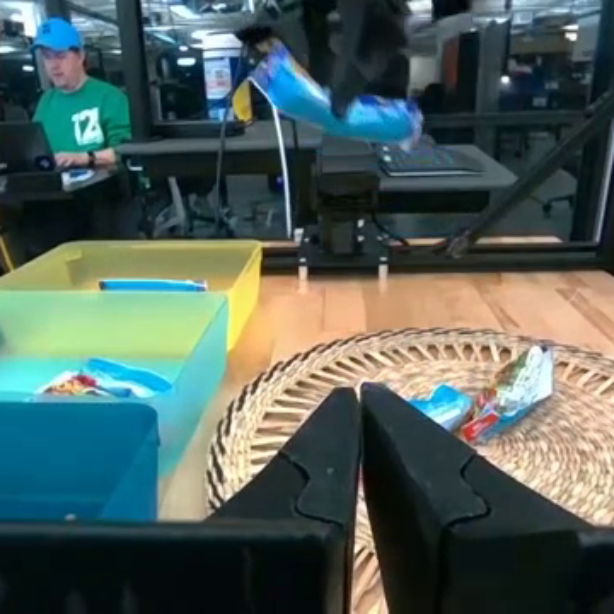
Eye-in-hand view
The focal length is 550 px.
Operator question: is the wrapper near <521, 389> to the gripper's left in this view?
No
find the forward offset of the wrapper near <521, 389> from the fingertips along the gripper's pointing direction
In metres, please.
Approx. 0.265 m
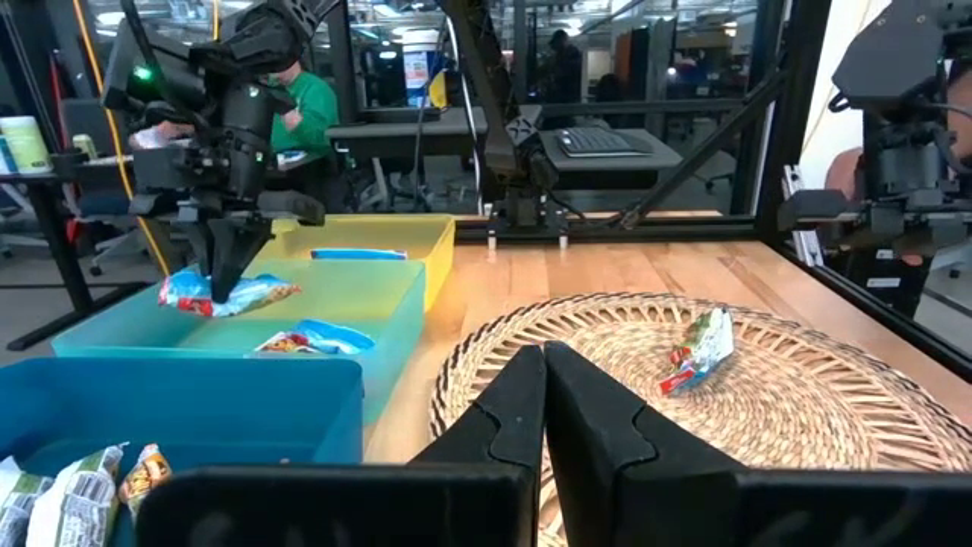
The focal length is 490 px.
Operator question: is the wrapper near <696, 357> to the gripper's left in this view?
No
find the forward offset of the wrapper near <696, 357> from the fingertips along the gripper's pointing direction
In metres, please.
Approx. 0.259 m
